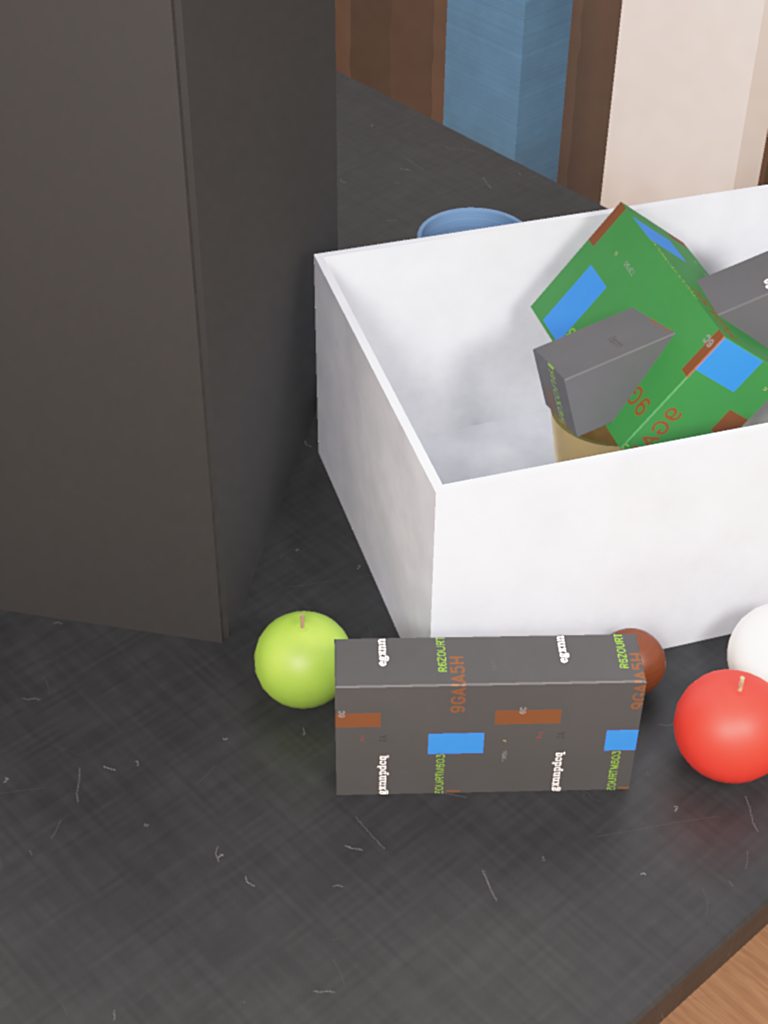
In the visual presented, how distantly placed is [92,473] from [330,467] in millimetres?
237

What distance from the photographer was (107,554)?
3.321 feet

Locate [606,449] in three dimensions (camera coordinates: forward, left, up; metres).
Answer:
(1.072, -0.148, 0.042)

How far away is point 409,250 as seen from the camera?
1099 mm

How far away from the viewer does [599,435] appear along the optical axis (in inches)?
45.40

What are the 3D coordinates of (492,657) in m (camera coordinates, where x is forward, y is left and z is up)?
(0.907, -0.061, -0.082)

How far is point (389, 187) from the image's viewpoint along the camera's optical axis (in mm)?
1494

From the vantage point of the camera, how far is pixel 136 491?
972mm

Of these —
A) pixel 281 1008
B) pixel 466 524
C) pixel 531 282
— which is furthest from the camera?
pixel 531 282

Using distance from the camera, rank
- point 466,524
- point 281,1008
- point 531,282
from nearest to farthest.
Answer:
point 281,1008, point 466,524, point 531,282

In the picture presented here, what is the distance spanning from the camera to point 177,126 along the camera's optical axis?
80.6 cm

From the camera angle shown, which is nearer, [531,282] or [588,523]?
[588,523]

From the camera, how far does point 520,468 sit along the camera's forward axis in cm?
117.8

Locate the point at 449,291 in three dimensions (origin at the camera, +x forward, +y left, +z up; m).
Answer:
(1.131, -0.046, 0.155)

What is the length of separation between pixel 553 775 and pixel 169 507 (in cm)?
28.0

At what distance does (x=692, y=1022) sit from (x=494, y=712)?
1090mm

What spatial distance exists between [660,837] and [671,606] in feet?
0.52

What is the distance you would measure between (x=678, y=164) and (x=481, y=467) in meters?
1.36

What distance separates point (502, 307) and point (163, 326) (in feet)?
1.11

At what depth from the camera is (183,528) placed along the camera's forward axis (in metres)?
0.98

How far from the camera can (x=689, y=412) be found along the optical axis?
1.00 metres

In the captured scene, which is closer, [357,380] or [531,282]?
[357,380]
